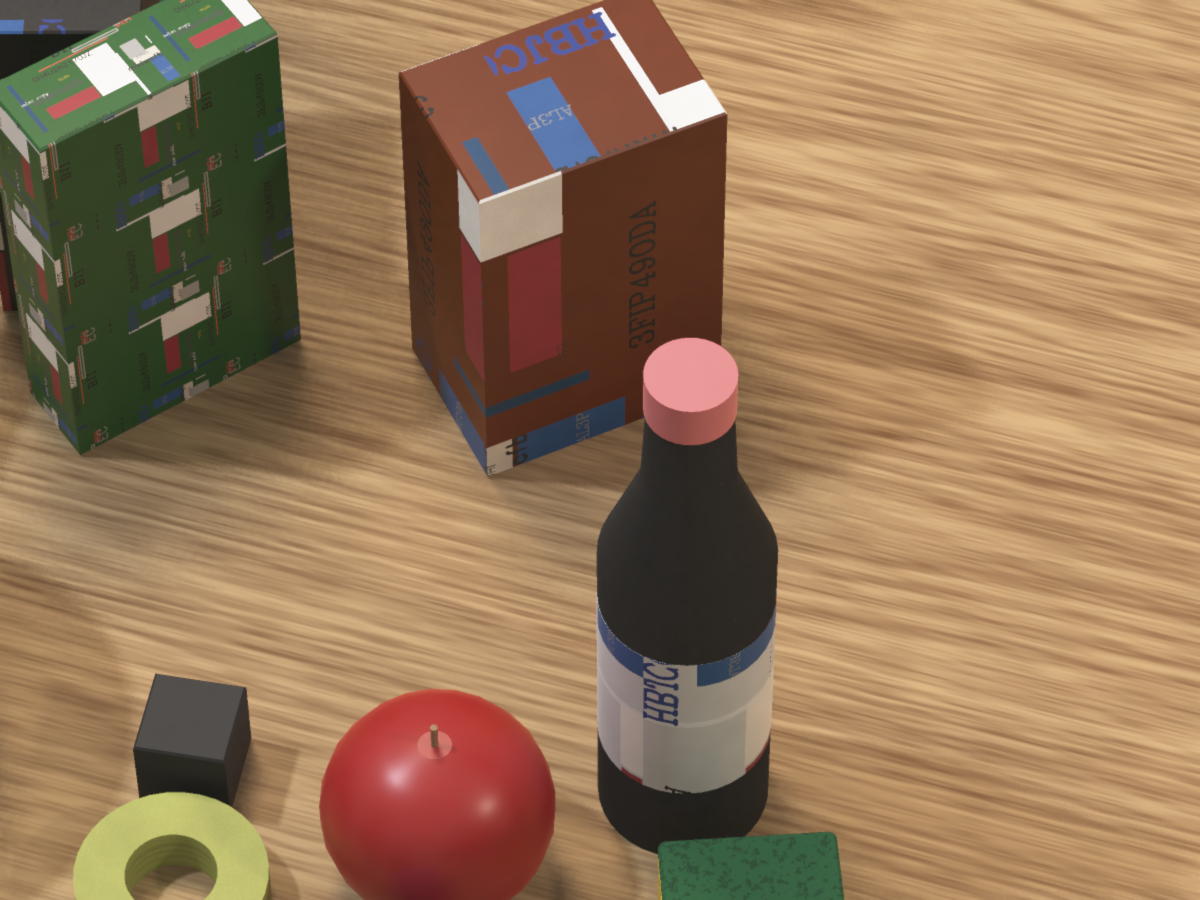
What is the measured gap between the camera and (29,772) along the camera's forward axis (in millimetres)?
1798

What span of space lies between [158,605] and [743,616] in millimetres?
267

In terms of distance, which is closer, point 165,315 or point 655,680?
point 655,680

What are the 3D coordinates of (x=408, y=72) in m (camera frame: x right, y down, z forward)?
(-0.067, -0.133, 1.792)

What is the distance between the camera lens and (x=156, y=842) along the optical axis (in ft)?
5.776

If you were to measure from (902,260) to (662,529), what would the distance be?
12.71 inches

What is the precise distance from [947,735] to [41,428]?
35.8cm

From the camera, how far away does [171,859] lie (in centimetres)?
177.1

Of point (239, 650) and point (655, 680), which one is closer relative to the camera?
point (655, 680)

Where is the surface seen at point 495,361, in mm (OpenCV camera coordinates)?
(-37, -32, 1827)

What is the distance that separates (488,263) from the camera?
1.783 metres

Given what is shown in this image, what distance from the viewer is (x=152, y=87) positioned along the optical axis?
1.767 metres

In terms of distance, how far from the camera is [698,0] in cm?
202.4

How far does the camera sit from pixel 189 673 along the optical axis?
182.4 cm

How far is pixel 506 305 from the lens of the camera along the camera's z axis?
180.5 centimetres

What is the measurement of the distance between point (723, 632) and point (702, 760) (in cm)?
7.1

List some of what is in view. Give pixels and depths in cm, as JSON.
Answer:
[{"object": "bottle", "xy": [686, 617], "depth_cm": 166.5}]

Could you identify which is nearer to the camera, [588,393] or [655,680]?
[655,680]
